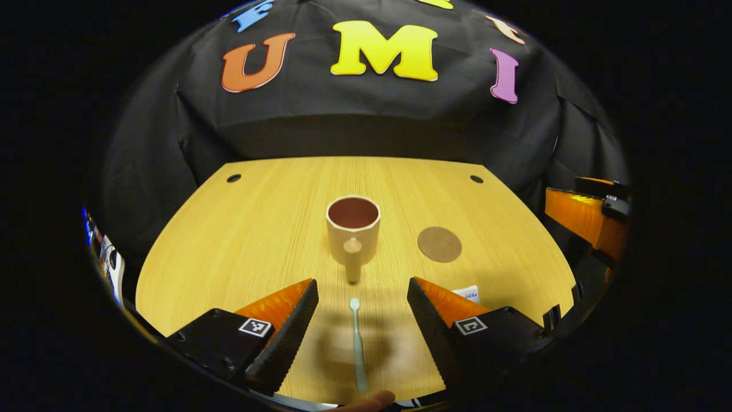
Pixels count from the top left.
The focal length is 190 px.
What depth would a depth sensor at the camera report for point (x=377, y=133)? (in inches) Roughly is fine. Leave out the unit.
21

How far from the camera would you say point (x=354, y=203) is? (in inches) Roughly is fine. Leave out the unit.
11

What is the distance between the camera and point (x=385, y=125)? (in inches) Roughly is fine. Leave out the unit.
20

